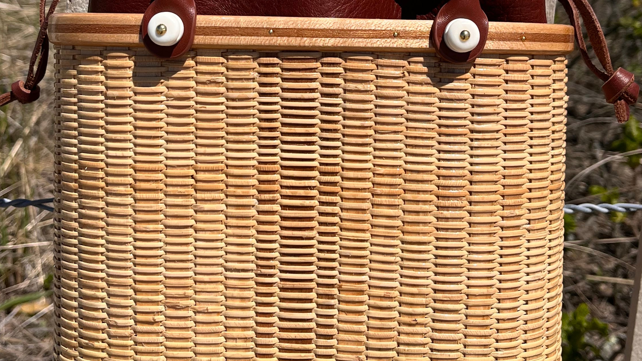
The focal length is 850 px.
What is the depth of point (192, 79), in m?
0.361
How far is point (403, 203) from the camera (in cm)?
36.3
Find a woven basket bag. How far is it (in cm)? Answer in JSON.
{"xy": [308, 213], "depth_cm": 36.4}
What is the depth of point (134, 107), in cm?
36.5
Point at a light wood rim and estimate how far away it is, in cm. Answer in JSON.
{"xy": [306, 32], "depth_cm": 35.1}
